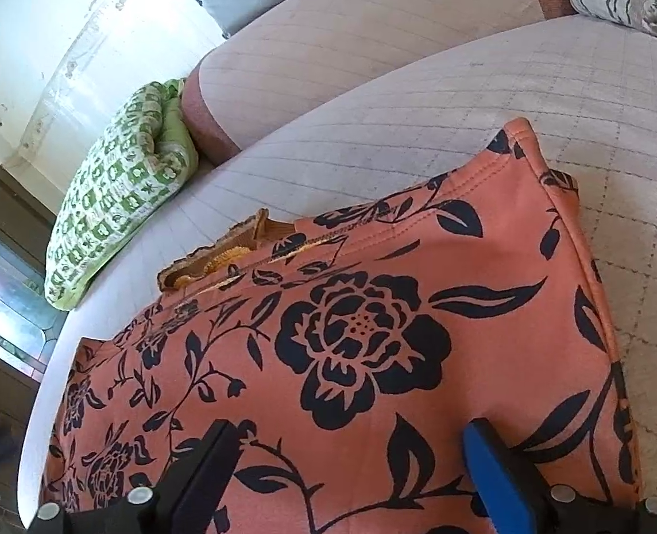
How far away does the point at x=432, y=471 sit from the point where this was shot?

~9.4 centimetres.

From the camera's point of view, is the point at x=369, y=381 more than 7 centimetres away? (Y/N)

Y.

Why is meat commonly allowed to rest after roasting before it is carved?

Resting helps the meat retain its juices when it is carved.

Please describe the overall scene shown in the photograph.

A piece of reddish-orange fabric with a black floral pattern lies on a pale, quilted-looking surface, with two gripper fingers visible at the bottom edge. A green and white patterned cushion or bundle rests toward the left, and a pale wall is visible behind it.

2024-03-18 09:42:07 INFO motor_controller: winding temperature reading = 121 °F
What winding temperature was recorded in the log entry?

The recorded winding temperature was 121 °F.

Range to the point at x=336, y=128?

~42.8 centimetres.

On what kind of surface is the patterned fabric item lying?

A pale, upholstered sofa-like surface with stitched lines

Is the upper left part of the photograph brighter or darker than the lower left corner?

The upper left part is brighter than the lower left corner.

